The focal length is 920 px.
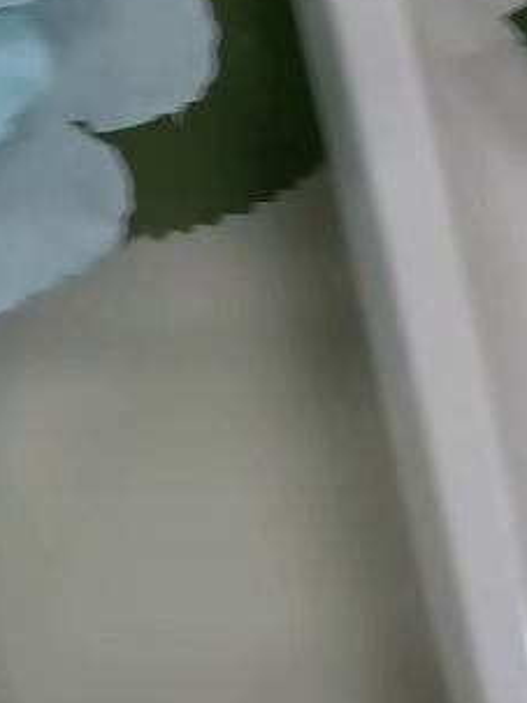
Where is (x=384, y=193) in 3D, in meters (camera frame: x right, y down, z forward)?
(0.020, -0.027, 0.155)

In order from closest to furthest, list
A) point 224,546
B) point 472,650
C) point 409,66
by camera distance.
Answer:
point 409,66 → point 472,650 → point 224,546

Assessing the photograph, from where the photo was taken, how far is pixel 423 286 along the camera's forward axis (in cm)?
15.8

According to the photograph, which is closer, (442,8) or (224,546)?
(442,8)

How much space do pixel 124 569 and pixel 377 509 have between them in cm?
6.1

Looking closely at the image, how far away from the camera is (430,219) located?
0.510ft

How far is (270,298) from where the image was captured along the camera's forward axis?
0.659 feet

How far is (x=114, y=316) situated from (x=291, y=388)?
0.139 ft

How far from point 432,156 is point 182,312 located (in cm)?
7.1

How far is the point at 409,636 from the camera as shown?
0.216 metres

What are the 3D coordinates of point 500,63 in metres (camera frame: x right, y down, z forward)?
(0.046, -0.057, 0.179)

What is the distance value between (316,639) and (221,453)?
0.163 ft

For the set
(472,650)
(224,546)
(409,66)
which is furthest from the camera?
(224,546)

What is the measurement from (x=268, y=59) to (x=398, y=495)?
0.100 meters

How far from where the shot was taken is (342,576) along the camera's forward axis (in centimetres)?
21.4

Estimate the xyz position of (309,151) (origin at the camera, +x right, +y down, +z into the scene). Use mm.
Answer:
(10, -42, 191)

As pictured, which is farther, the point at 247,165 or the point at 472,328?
the point at 247,165

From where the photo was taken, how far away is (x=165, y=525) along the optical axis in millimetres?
213

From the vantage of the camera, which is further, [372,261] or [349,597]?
[349,597]

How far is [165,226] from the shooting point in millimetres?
196

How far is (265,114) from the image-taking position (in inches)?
7.25

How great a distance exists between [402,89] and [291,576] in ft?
0.378

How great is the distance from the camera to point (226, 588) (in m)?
0.215
